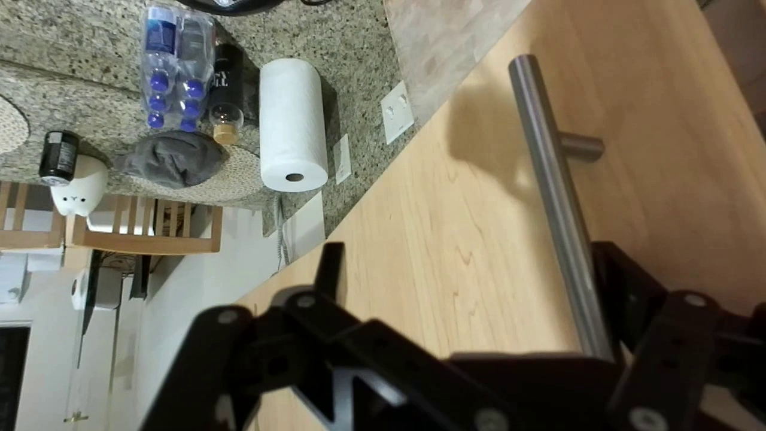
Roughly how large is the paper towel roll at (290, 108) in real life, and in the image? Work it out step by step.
Physical size ≈ 32.1 cm
Endpoints: (289, 59), (294, 192)
Apparent size = √((294 - 289)² + (192 - 59)²) = 133 px
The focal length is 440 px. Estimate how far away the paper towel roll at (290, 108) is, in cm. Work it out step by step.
Distance = focal length × physical size / apparent size = 440 × 32.1 / 133 = 106.2 cm
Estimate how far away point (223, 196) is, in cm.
143.5
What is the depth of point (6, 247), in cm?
140.5
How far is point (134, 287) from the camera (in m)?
2.771
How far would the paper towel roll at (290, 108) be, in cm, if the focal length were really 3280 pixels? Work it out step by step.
Distance = focal length × physical size / apparent size = 3280 × 32.1 / 133 = 791.6 cm
